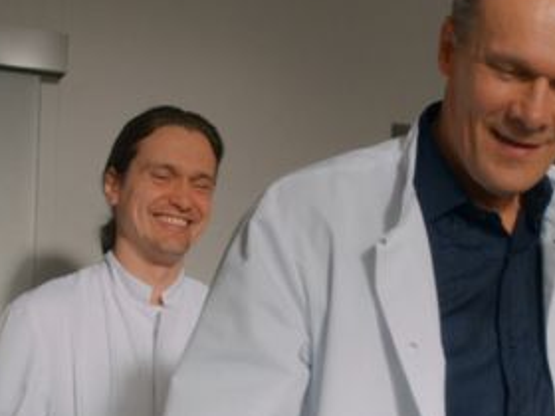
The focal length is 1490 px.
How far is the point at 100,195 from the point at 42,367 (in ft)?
2.37

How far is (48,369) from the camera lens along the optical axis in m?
2.33

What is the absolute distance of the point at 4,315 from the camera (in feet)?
7.92

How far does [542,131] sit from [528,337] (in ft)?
0.77

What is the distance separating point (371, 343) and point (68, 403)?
0.82 metres

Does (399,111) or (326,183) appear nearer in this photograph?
(326,183)

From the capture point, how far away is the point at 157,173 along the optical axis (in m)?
2.47

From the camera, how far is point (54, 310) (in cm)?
236

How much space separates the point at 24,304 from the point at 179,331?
0.26 meters

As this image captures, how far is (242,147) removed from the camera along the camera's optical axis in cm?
315

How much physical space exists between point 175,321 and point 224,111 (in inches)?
32.1

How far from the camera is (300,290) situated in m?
1.68

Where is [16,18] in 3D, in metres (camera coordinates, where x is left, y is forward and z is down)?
(0.53, 3.01, -0.38)

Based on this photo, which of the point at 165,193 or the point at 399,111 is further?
the point at 399,111

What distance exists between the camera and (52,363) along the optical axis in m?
2.34

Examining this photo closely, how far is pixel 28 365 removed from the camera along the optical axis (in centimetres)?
230

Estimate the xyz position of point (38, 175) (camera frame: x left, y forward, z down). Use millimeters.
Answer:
(473, 2939, -65)

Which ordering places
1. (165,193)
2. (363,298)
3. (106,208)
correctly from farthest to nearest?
(106,208)
(165,193)
(363,298)

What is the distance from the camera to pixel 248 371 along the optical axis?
5.26ft

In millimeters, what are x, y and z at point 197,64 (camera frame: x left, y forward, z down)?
(169, 3144, -302)

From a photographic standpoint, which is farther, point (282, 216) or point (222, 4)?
point (222, 4)

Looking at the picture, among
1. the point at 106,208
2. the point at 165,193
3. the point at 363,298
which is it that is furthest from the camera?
the point at 106,208

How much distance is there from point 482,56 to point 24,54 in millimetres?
1474
